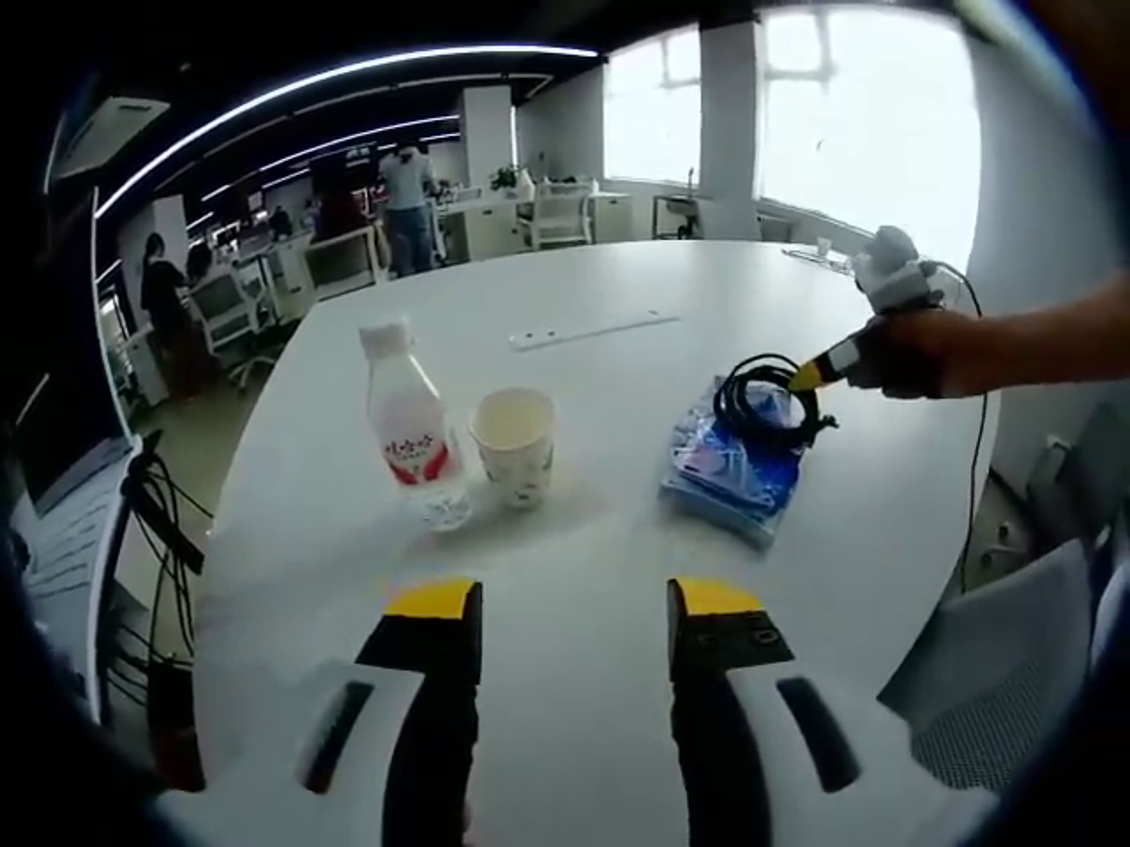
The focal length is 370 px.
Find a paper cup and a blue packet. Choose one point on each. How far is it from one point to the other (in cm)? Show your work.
Paper cup: pixel (512, 422), depth ≈ 30.2 cm
Blue packet: pixel (735, 484), depth ≈ 27.8 cm
Offset in the image plane ≈ 18.7 cm
Depth offset = 30.2 - 27.8 = 2.4 cm
Distance = sqrt(offset in the image plane^2 + depth offset^2) = sqrt(18.7^2 + 2.4^2) = 18.9 cm
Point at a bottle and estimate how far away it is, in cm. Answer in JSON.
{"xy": [417, 442], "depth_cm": 22.1}
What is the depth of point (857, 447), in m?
0.34
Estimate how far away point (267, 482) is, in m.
0.31
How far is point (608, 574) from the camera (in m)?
0.25
